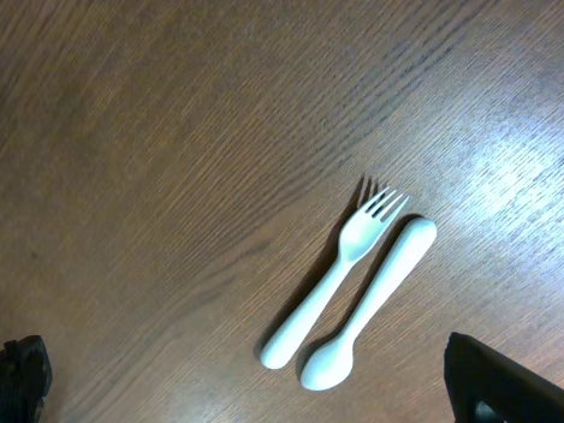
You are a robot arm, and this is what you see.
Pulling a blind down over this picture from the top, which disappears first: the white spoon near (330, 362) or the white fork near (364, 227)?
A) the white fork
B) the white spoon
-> A) the white fork
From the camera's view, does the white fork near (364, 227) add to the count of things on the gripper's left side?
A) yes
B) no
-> B) no
